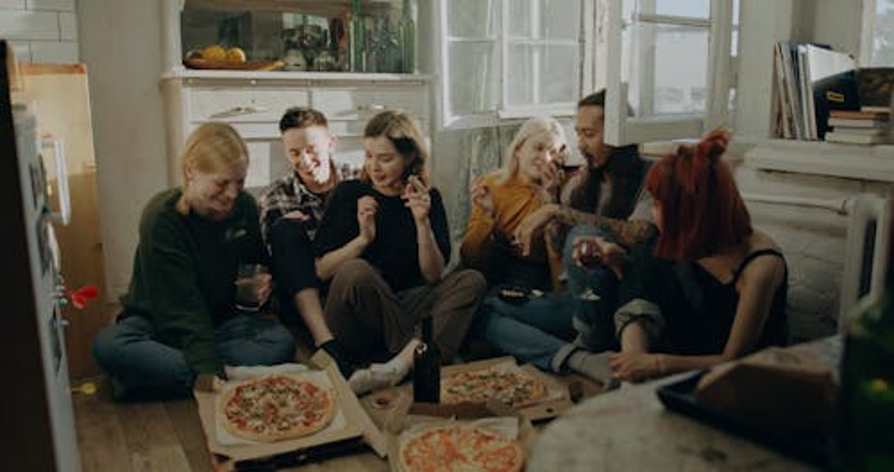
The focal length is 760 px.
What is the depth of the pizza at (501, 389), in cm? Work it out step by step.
Opposite edges: (440, 388), (547, 388)
Actual size ~ 32.1 cm
Size in the image = 547 - 440 = 107 px
Distance from the camera = focal length * actual size / size in the image = 760 * 32.1 / 107 = 228.0 cm
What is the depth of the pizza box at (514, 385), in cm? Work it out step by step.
Opposite edges: (441, 373), (571, 399)
Actual size ~ 40.0 cm
Size in the image = sqrt((571 - 441)**2 + (399 - 373)**2) = 133 px
Distance from the camera = focal length * actual size / size in the image = 760 * 40.0 / 133 = 228.6 cm
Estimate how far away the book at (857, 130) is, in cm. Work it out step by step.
Opposite edges: (830, 129), (885, 131)
Actual size ~ 15.4 cm
Size in the image = sqrt((885 - 830)**2 + (131 - 129)**2) = 55 px
Distance from the camera = focal length * actual size / size in the image = 760 * 15.4 / 55 = 212.8 cm
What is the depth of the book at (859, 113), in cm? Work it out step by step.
Opposite edges: (829, 112), (889, 114)
Actual size ~ 16.9 cm
Size in the image = sqrt((889 - 829)**2 + (114 - 112)**2) = 60 px
Distance from the camera = focal length * actual size / size in the image = 760 * 16.9 / 60 = 214.1 cm
